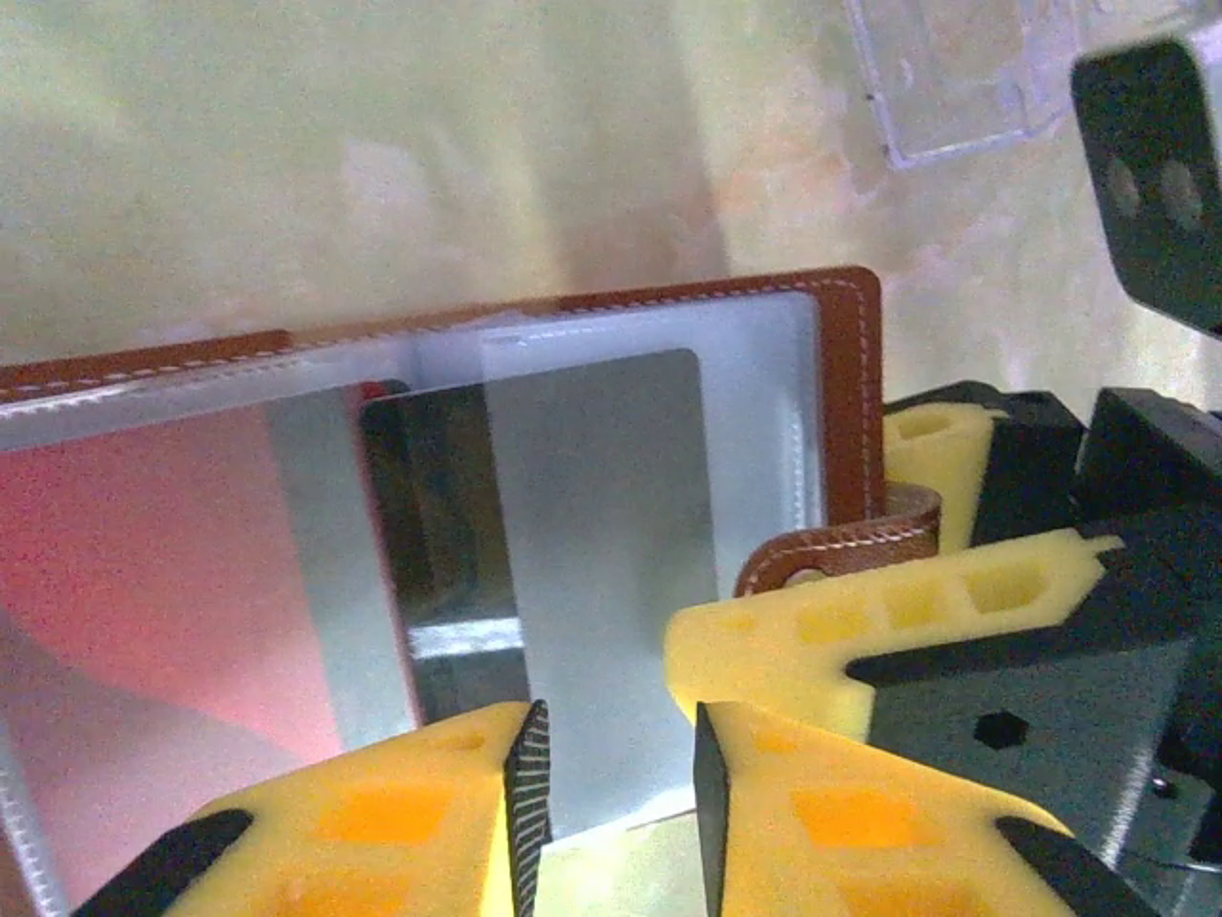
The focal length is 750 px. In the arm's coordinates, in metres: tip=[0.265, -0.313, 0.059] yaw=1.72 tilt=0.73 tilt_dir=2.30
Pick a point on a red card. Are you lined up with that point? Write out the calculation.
Red card: pixel (172, 574)
Spot straight below the gripper: (499, 617)
Error right in the image ~ -0.045 m
Error up in the image ~ 0.013 m
Image right, in the arm's axes = (cos(yaw), sin(yaw)) = (cos(1.72), sin(1.72)) = (-0.149, 0.989)
Image up, in the arm's axes = (-sin(yaw), cos(yaw)) = (-0.989, -0.149)
Move = error right * image right + error up * image up = -0.045 * (-0.149, 0.989) + 0.013 * (-0.989, -0.149) = (-0.006, -0.046) m
New position = tip + move = (0.265, -0.313) + (-0.006, -0.046) = (0.259, -0.359) m
Distance to move = sqrt((-0.006)**2 + (-0.046)**2) = 0.046 m
Lined up (within 0.02 m)? 0.046 >= 0.02, so no
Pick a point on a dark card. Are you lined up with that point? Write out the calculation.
Dark card: pixel (440, 554)
Spot straight below the gripper: (499, 617)
Error right in the image ~ -0.009 m
Error up in the image ~ 0.012 m
Image right, in the arm's axes = (cos(yaw), sin(yaw)) = (cos(1.72), sin(1.72)) = (-0.149, 0.989)
Image up, in the arm's axes = (-sin(yaw), cos(yaw)) = (-0.989, -0.149)
Move = error right * image right + error up * image up = -0.009 * (-0.149, 0.989) + 0.012 * (-0.989, -0.149) = (-0.011, -0.011) m
New position = tip + move = (0.265, -0.313) + (-0.011, -0.011) = (0.254, -0.324) m
Distance to move = sqrt((-0.011)**2 + (-0.011)**2) = 0.016 m
Lined up (within 0.02 m)? 0.016 < 0.02, so yes
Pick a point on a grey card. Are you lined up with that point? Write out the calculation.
Grey card: pixel (592, 554)
Spot straight below the gripper: (499, 617)
Error right in the image ~ 0.016 m
Error up in the image ~ 0.010 m
Image right, in the arm's axes = (cos(yaw), sin(yaw)) = (cos(1.72), sin(1.72)) = (-0.149, 0.989)
Image up, in the arm's axes = (-sin(yaw), cos(yaw)) = (-0.989, -0.149)
Move = error right * image right + error up * image up = 0.016 * (-0.149, 0.989) + 0.010 * (-0.989, -0.149) = (-0.012, 0.014) m
New position = tip + move = (0.265, -0.313) + (-0.012, 0.014) = (0.253, -0.299) m
Distance to move = sqrt((-0.012)**2 + 0.014**2) = 0.018 m
Lined up (within 0.02 m)? 0.018 < 0.02, so yes
